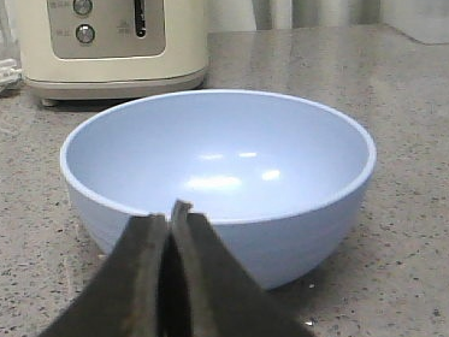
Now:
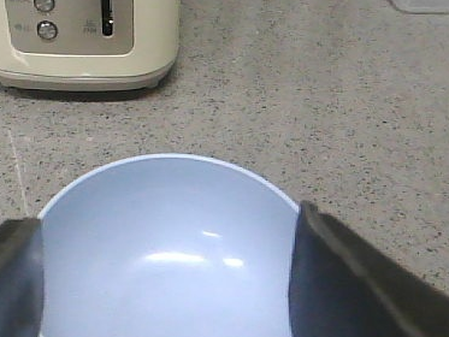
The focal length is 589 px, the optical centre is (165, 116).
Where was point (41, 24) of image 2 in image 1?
[80, 28]
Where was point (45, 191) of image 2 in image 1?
hidden
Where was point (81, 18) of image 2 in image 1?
[116, 19]
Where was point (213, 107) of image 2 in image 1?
hidden
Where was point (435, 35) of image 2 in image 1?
out of view
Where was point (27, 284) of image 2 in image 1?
on the gripper
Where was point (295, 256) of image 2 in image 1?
on the gripper
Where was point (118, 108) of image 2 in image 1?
hidden
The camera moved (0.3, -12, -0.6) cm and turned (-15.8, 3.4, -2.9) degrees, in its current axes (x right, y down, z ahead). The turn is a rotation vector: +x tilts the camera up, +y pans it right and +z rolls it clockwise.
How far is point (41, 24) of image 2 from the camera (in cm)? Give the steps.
Same point in image 1: (80, 28)
Lens distortion: small
Corrected for the turn = (80, 28) rotated by (15.8, -3.4, 2.9) degrees = (44, -158)
Shift in y = -158 - 24 = -182 px
Pixels from centre = -158 - 116 = -274 px
Depth = (focal length × move down - pixels from centre × move ahead) / shift = (589 × (-12) - (-274) × (-0.6)) / (-182) = (-7068 - 164.4) / (-182) = -7232.4 / (-182) = 39.7 cm
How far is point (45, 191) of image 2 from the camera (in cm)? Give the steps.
Same point in image 1: hidden, so can't triangulate
Estimated depth ≈ 36.6 cm
